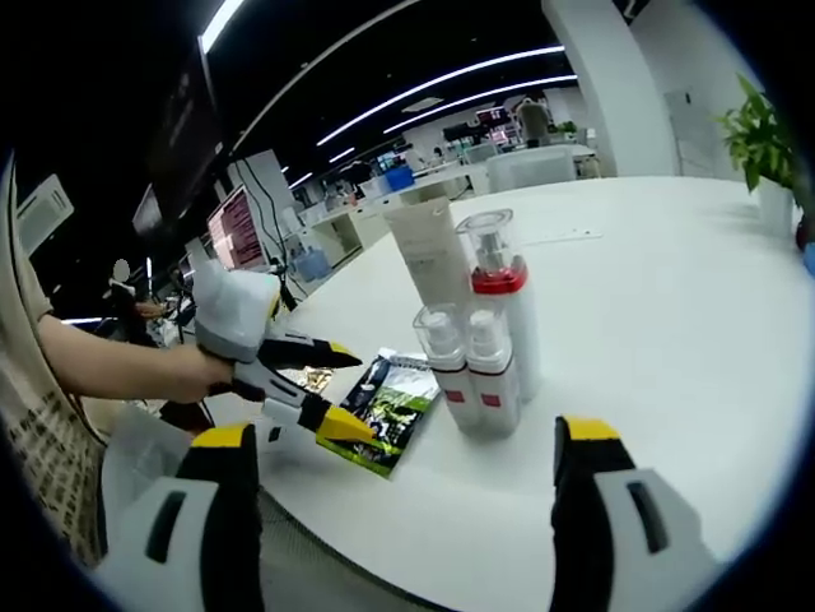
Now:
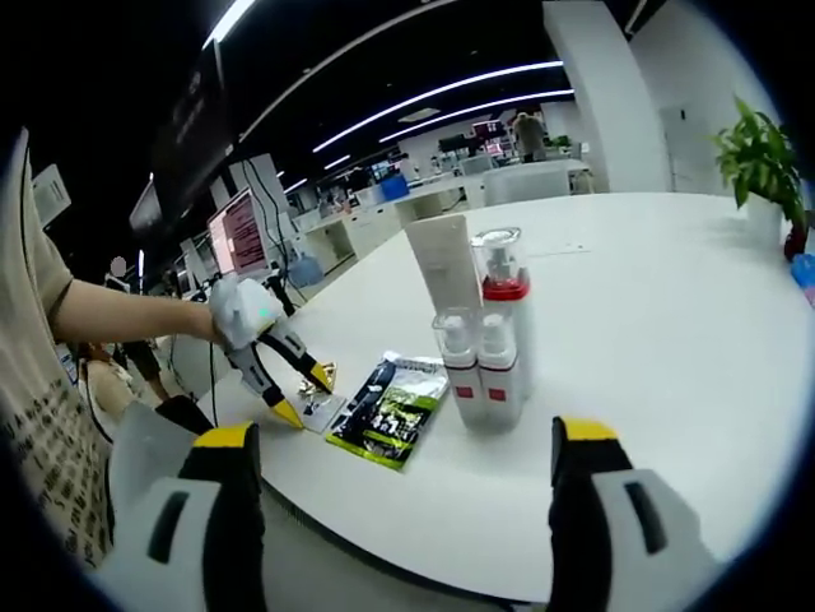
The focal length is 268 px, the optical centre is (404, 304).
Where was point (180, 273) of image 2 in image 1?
[186, 273]
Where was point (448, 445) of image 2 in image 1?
[442, 451]
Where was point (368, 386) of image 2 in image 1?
[361, 386]
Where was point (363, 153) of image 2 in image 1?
[368, 145]
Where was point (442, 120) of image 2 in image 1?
[446, 109]
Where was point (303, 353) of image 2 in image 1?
moved
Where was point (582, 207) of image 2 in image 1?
[586, 191]
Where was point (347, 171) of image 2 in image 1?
[351, 163]
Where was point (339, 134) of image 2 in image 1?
[342, 127]
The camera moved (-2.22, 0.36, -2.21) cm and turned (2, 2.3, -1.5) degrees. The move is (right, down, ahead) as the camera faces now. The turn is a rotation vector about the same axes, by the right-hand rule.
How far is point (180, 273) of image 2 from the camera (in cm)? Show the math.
Match in image 1: (186, 273)
Lens distortion: too large to triangulate
Estimated depth ≈ 124.7 cm
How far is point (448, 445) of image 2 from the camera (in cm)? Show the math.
Match in image 1: (442, 451)
Lens distortion: too large to triangulate
Estimated depth ≈ 22.7 cm
